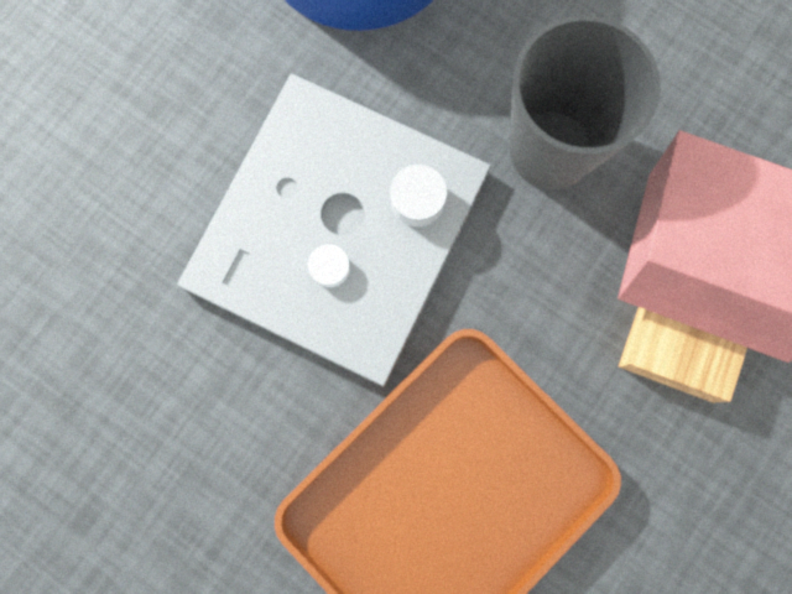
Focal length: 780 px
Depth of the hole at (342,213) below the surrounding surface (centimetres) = 1.1
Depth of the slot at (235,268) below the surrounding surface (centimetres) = 0.3
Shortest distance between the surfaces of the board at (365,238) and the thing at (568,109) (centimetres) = 1.5
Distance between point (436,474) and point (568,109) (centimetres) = 23.7
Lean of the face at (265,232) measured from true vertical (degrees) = 90
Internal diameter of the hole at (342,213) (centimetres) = 2.7
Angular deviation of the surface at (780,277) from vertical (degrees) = 70
